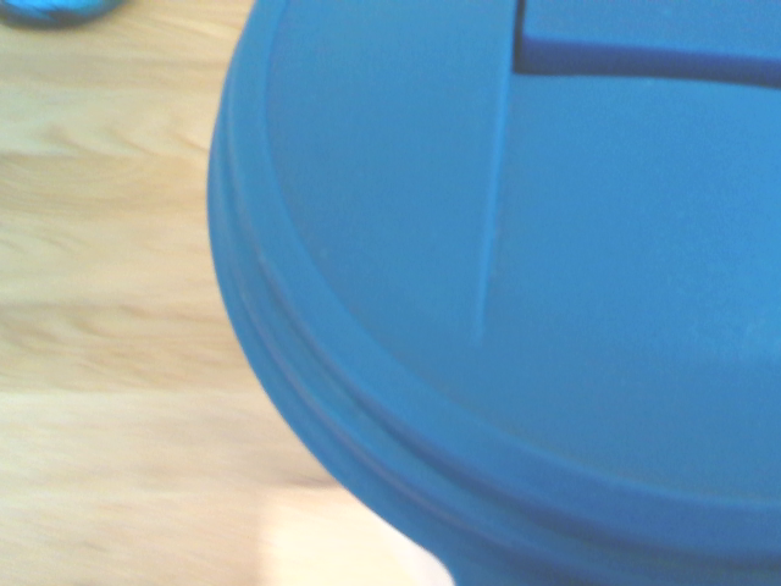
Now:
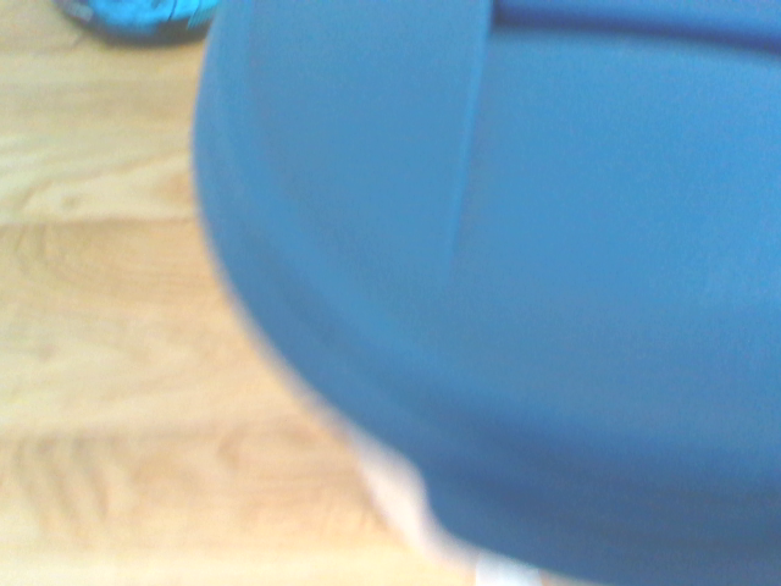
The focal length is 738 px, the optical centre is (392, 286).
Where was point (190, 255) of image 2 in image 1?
[67, 179]
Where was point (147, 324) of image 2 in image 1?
[30, 225]
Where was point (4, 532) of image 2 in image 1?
out of view
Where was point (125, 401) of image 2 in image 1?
[10, 276]
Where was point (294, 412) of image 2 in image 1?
[136, 286]
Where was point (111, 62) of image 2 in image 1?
[17, 41]
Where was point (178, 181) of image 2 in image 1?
[62, 127]
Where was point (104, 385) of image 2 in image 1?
out of view
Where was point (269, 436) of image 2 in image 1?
[115, 302]
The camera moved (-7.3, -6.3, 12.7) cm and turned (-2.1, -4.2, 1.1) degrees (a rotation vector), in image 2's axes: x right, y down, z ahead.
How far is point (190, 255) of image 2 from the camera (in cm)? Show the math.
Same point in image 1: (67, 179)
Lens distortion: small
Corrected for the turn = (67, 179) rotated by (2.1, 4.2, -1.1) degrees = (126, 160)
Disparity in y = 160 − 255 = -95 px
Pixels from centre = 160 − 286 = -126 px
Depth = (focal length × move down − pixels from centre × move ahead) ÷ disparity = (738 × (-6.3) − (-126) × 12.7) ÷ (-95) = (-4649.4 − (-1600.2)) ÷ (-95) = -3049.2 ÷ (-95) = 32.1 cm
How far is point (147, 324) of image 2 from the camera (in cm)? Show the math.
Same point in image 1: (30, 225)
Lens distortion: small
Corrected for the turn = (30, 225) rotated by (2.1, 4.2, -1.1) degrees = (92, 206)
Disparity in y = 206 − 324 = -118 px
Pixels from centre = 206 − 286 = -80 px
Depth = (focal length × move down − pixels from centre × move ahead) ÷ disparity = (738 × (-6.3) − (-80) × 12.7) ÷ (-118) = (-4649.4 − (-1016)) ÷ (-118) = -3633.4 ÷ (-118) = 30.8 cm
